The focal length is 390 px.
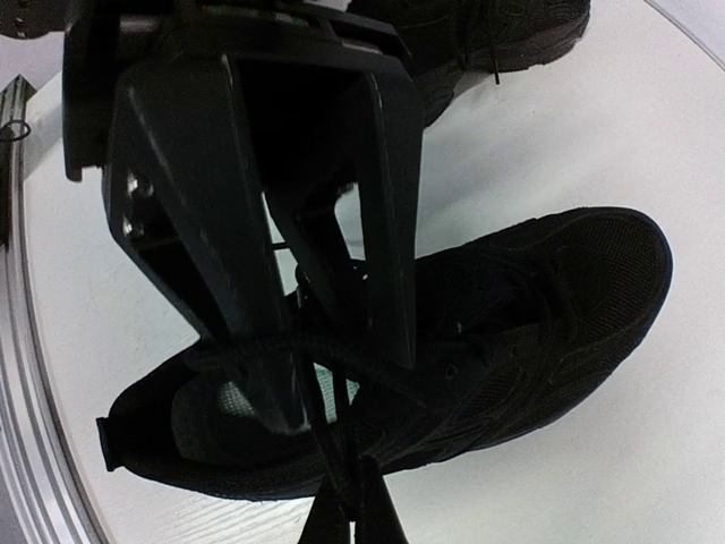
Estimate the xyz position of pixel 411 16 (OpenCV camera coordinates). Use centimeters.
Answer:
(3.1, -13.8, 17.8)

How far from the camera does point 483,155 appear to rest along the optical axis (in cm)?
24.5

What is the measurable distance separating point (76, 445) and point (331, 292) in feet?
0.869

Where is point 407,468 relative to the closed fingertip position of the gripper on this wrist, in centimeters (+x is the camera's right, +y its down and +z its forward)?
(2.0, 3.2, 5.6)

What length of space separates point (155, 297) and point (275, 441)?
171mm

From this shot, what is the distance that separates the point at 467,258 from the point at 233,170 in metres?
0.113

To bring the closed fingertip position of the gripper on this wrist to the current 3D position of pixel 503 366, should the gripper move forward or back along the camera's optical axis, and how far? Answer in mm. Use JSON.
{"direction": "forward", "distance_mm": 34}

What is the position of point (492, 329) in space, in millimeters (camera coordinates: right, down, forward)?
(49, 20, 131)

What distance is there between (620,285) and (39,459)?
0.402 metres

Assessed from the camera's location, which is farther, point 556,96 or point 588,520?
point 556,96

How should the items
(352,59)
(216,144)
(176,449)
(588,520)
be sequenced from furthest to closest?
(588,520) > (176,449) > (352,59) > (216,144)

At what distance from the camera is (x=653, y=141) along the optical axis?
0.229 metres

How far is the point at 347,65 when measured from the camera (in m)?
0.087

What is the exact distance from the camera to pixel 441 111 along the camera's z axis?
0.842ft

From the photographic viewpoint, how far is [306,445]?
12.6cm

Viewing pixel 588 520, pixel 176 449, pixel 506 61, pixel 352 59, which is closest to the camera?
pixel 352 59

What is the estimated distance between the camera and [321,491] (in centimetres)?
7.5

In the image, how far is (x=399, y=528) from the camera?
62 mm

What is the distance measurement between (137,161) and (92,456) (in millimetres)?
271

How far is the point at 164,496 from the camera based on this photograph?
0.682 feet

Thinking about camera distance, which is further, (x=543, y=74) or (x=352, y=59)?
(x=543, y=74)

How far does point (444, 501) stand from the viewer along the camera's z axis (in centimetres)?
18.7

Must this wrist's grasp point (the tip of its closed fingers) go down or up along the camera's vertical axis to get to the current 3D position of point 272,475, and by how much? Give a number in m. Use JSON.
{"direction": "down", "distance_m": 0.020}

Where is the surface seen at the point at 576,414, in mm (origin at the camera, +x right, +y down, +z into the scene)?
(127, 81, 188)

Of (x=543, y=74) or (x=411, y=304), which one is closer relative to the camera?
(x=411, y=304)

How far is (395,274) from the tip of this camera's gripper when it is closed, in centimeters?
5.2

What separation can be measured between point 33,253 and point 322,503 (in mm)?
383
